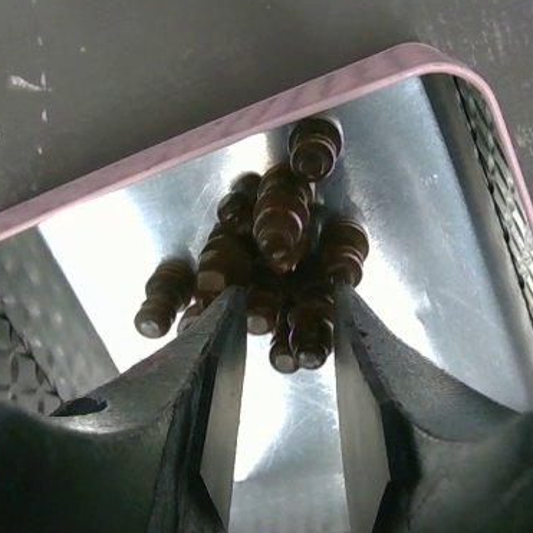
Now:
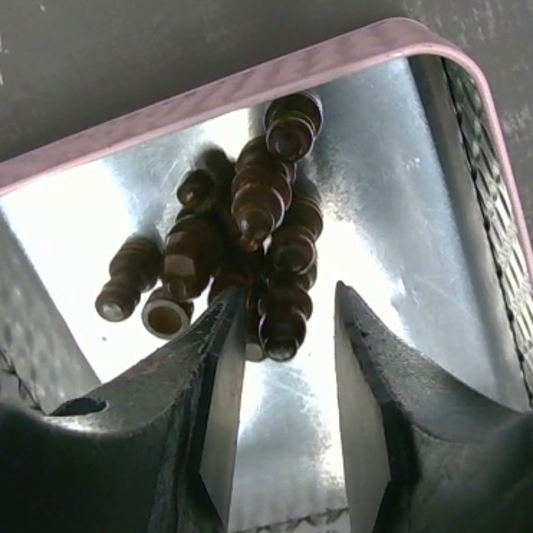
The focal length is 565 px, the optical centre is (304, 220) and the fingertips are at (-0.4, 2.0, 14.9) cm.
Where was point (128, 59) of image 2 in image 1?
[160, 92]
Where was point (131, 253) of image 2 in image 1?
[166, 274]
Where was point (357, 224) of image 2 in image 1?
[380, 240]
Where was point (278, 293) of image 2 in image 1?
[306, 305]
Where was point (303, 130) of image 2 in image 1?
[325, 151]
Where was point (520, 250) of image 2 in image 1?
out of view
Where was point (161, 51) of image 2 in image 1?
[191, 83]
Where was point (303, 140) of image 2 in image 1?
[325, 160]
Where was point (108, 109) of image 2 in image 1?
[143, 139]
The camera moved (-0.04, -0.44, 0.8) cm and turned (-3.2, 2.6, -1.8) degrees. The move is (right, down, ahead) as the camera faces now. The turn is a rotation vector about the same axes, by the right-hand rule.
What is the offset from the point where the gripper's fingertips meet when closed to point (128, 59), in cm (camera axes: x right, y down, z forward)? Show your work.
Match in image 1: (160, 92)
Lens distortion: small
With the camera's turn undone = (160, 92) rotated by (3.2, -2.6, 1.8) degrees = (135, 51)
Parallax in y = 51 − 59 = -8 px, too small to triangulate
Estimated depth ≈ 15.9 cm
Right of the camera = (x − centre x) × depth ÷ focal length = (128 − 304) × 15.9 ÷ 565 = -5.0 cm
Down from the camera = (y − centre y) × depth ÷ focal length = (59 − 220) × 15.9 ÷ 565 = -4.5 cm
Offset = (right, down, depth) − fingertips = (-5.0, -4.5, 15.9) − (-0.4, 2.0, 14.9) = (-4.6, -6.5, 1.0) cm
Would the fingertips close on that exact spot? no
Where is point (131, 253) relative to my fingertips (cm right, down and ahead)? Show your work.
Match in image 1: (166, 274)
Lens distortion: small
With the camera's turn undone = (166, 274) rotated by (3.2, -2.6, 1.8) degrees = (138, 238)
Parallax in y = 238 − 253 = -15 px
Pixels from centre = 238 − 220 = 18 px
Depth = (focal length × move down − pixels from centre × move ahead) ÷ parallax = (565 × (-0.44) − 18 × 0.8) ÷ (-15) = (-248.6 − 14.4) ÷ (-15) = -263 ÷ (-15) = 17.5 cm
Right of the camera = (x − centre x) × depth ÷ focal length = (131 − 304) × 17.5 ÷ 565 = -5.4 cm
Down from the camera = (y − centre y) × depth ÷ focal length = (253 − 220) × 17.5 ÷ 565 = 1.0 cm
Offset = (right, down, depth) − fingertips = (-5.4, 1.0, 17.5) − (-0.4, 2.0, 14.9) = (-5.0, -1.0, 2.6) cm
Would the fingertips close on that exact spot? no
